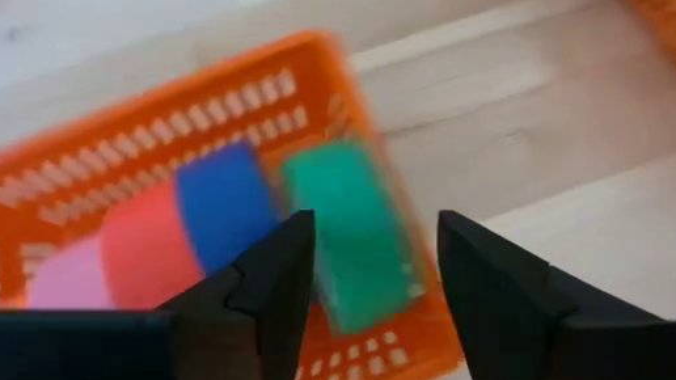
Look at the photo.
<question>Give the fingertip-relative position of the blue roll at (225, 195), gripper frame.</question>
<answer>left: 42 mm; up: 2 mm; forward: 15 mm</answer>
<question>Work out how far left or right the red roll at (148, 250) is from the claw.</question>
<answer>left: 61 mm</answer>
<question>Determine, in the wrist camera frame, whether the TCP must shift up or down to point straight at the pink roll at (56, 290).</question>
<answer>down</answer>
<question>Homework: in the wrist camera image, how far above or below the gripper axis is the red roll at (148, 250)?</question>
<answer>down: 9 mm</answer>
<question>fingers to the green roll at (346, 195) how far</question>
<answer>19 mm</answer>
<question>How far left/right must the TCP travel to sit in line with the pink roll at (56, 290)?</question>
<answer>left: 88 mm</answer>
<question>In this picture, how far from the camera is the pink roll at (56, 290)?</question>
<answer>117 mm</answer>
